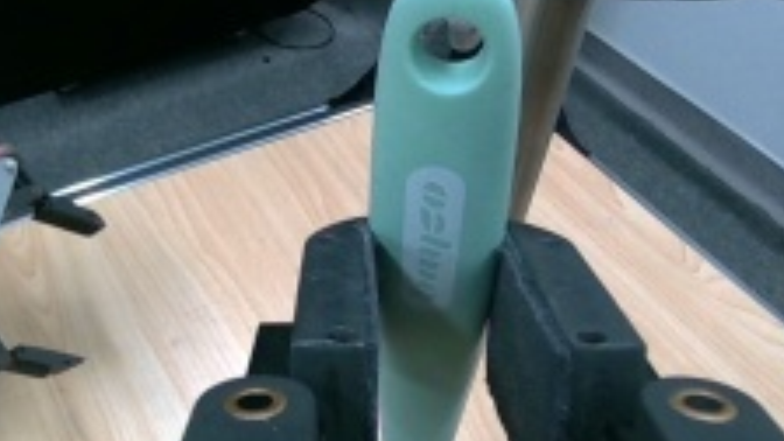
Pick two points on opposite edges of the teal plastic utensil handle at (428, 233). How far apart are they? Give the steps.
Physical size ≈ 1.7 cm
Endpoints: (371, 230), (503, 238)
Apparent size = sqrt((503 - 371)^2 + (238 - 230)^2) = 132 px
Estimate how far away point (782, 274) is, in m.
1.436
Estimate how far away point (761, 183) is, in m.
1.585
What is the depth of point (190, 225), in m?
0.603
